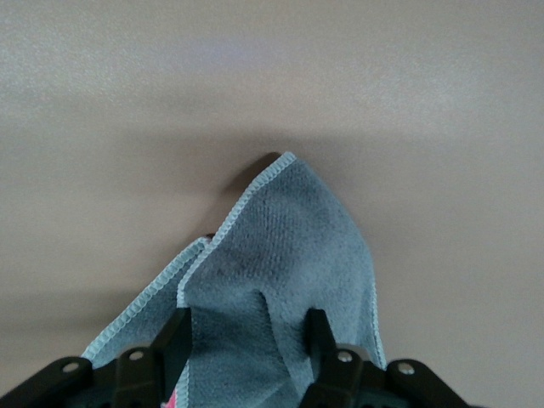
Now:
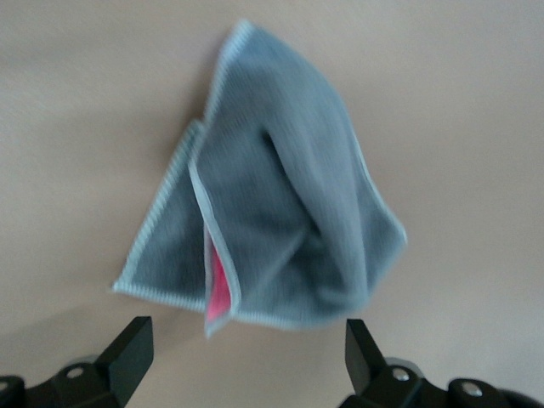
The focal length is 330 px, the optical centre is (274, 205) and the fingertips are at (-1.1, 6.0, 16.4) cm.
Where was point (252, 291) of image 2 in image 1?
out of view
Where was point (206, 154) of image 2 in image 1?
[195, 285]
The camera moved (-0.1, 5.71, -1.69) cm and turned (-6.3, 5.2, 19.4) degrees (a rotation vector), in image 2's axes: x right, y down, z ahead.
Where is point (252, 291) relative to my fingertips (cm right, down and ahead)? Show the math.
Match in image 1: out of view, so can't triangulate
Depth by eye ≈ 19.0 cm
Right of the camera = (x − centre x) × depth / focal length = (252 − 274) × 19.0 / 330 = -1.3 cm
Down from the camera = (y − centre y) × depth / focal length = (291 − 205) × 19.0 / 330 = 5.0 cm
Offset = (right, down, depth) − fingertips = (-1.3, 5.0, 19.0) − (-1.1, 6.0, 16.4) = (-0.2, -1.0, 2.6) cm
Between the fingers? no
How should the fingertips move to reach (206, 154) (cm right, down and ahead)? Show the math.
Match in image 1: (195, 285)
Lens distortion: small
With the camera's turn undone = (195, 285) rotated by (6.3, -5.2, -19.4) degrees = (191, 276)
Parallax in y = 276 − 154 = 122 px
Pixels from centre = 276 − 205 = 71 px
Depth = (focal length × move down − pixels from centre × move ahead) / parallax = (330 × 5.71 − 71 × (-1.69)) / 122 = (1884.3 − (-119.99)) / 122 = 2004.29 / 122 = 16.4 cm
Right of the camera = (x − centre x) × depth / focal length = (206 − 274) × 16.4 / 330 = -3.4 cm
Down from the camera = (y − centre y) × depth / focal length = (154 − 205) × 16.4 / 330 = -2.5 cm
Offset = (right, down, depth) − fingertips = (-3.4, -2.5, 16.4) − (-1.1, 6.0, 16.4) = (-2.3, -8.5, 0.0) cm
Between the fingers? no
